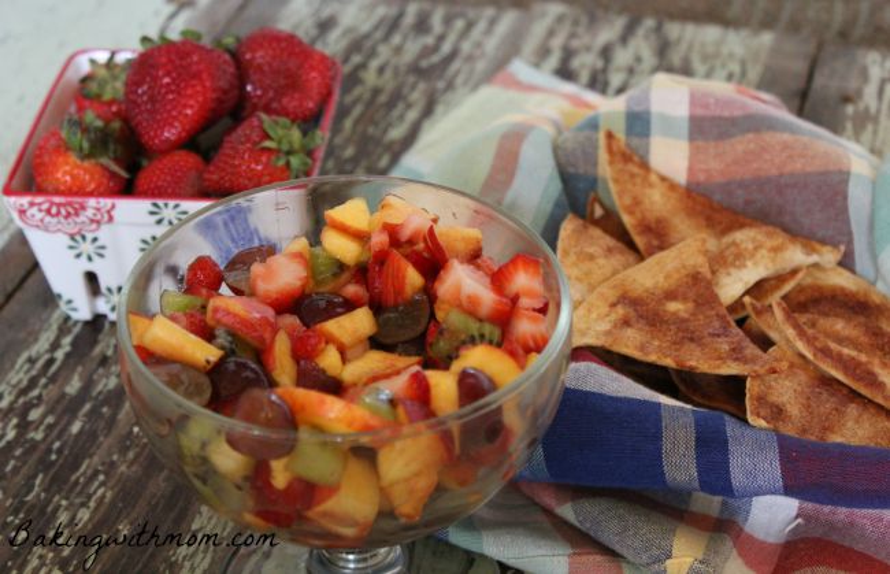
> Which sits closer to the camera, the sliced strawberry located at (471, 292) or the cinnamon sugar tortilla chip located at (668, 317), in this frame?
sliced strawberry
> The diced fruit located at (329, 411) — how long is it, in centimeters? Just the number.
3.5
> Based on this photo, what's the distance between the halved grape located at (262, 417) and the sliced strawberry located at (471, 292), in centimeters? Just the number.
8.8
